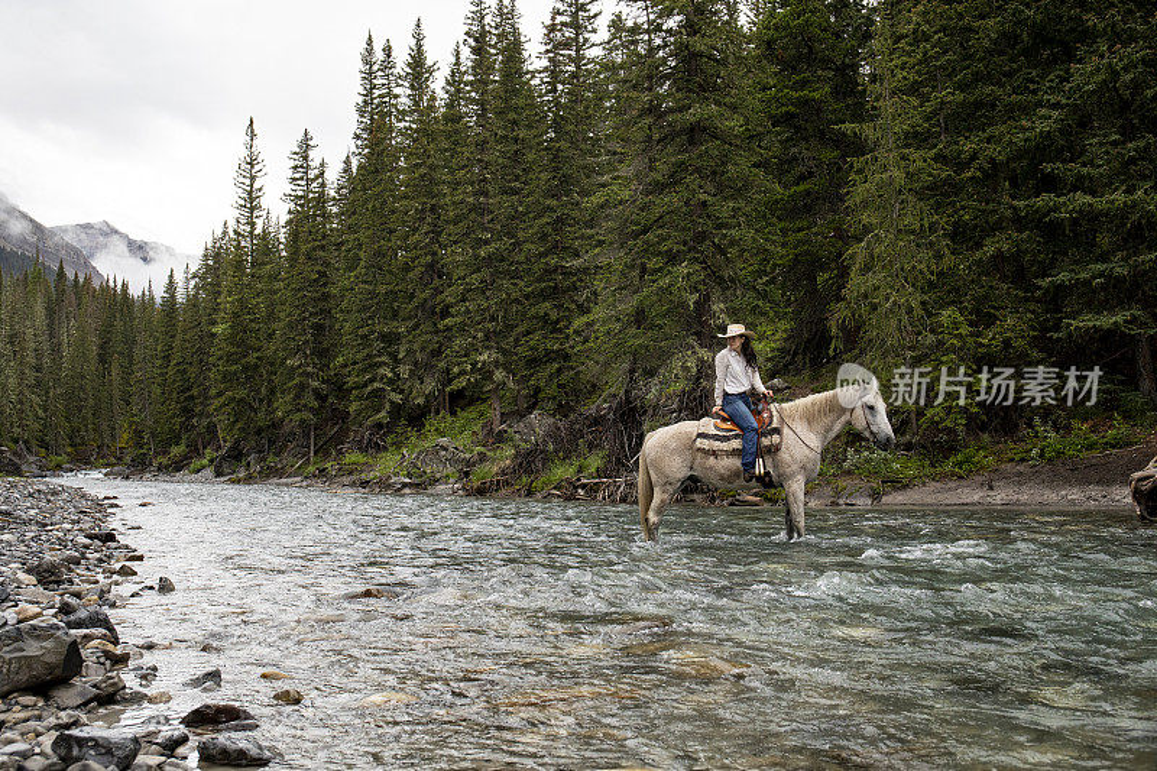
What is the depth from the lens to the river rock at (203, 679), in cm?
496.5
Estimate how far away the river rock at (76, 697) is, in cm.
448.8
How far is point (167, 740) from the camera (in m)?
3.79
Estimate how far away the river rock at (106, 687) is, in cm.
470.1
